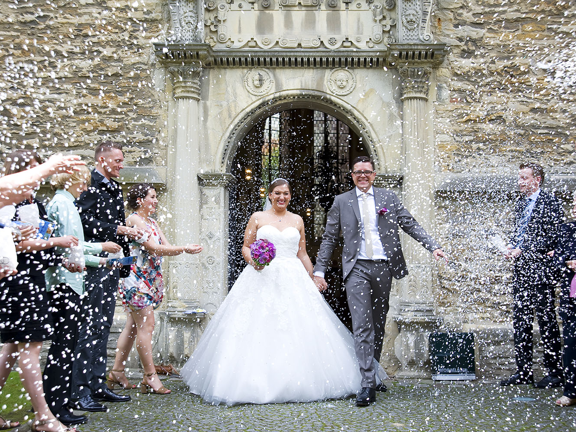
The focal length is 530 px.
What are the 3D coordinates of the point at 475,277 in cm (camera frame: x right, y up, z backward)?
(228, -74, -633)

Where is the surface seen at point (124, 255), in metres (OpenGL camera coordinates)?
(-1.43, -0.35, -4.65)

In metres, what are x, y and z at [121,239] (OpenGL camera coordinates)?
(-1.42, -0.20, -4.52)

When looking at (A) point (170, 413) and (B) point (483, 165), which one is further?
(B) point (483, 165)

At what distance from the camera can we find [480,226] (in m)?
6.34

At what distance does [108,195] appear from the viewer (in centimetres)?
433

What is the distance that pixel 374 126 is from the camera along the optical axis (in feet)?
21.7

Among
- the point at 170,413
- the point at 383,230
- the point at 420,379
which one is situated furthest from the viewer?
the point at 420,379

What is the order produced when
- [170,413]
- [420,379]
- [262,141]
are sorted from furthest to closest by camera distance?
1. [262,141]
2. [420,379]
3. [170,413]

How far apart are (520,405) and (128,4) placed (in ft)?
20.7

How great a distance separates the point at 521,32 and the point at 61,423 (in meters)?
6.45

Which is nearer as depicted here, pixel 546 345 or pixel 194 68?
pixel 546 345

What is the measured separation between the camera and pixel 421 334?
6.12 m

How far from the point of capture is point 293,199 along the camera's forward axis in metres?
11.5

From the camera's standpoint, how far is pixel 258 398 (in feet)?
14.1

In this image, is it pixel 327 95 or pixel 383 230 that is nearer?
pixel 383 230

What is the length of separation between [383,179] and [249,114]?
1904 millimetres

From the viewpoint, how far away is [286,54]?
6612 mm

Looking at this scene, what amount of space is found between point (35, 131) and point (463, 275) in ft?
18.5

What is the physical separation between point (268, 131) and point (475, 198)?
21.2 ft

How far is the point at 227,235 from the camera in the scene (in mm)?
6790

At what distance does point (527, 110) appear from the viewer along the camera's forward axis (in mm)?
6422

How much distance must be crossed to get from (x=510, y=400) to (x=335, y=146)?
7.82 m
